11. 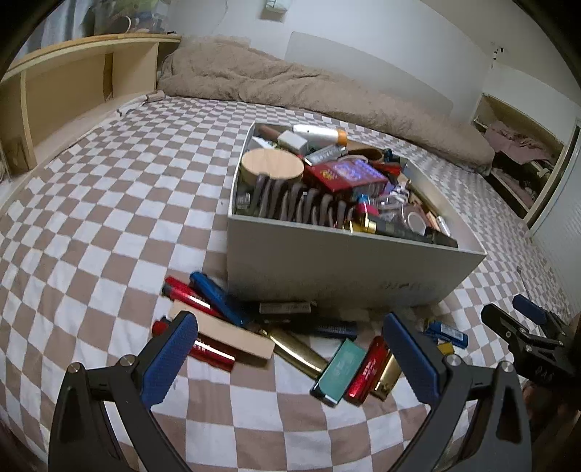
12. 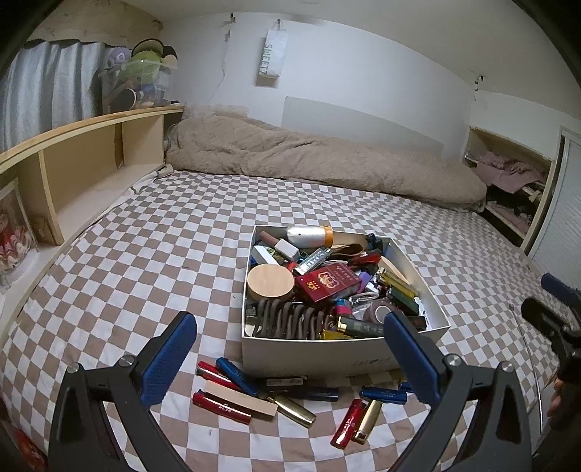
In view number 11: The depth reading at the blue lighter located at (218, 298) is 19.8 cm.
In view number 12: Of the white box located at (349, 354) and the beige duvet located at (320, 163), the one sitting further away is the beige duvet.
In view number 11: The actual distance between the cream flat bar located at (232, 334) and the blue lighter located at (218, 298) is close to 4.0 cm.
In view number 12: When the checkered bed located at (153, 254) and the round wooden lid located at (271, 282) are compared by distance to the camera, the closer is the round wooden lid.
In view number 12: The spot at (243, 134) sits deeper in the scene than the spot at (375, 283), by 57.3 cm.
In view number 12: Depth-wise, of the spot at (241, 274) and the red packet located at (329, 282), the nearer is the red packet located at (329, 282).
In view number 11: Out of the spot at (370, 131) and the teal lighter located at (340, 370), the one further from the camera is the spot at (370, 131).
